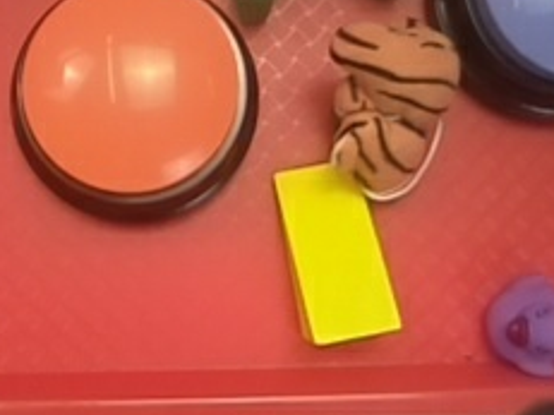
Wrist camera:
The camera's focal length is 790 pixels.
Input: Rotate the picture so its left edge becomes the top. Is the wedge now below or above the purple duck?
Output: above
Input: If the gripper drifted off the purple duck and ended up over the wedge, which way did it drift, left or right?
Output: left
Input: If this photo were printed on thin paper, held up to a light and viewed from the back, on which side would the tiger be: right or left?
Output: left
Input: If you had to point to where the tiger is, would you point left or right of centre?
Output: right
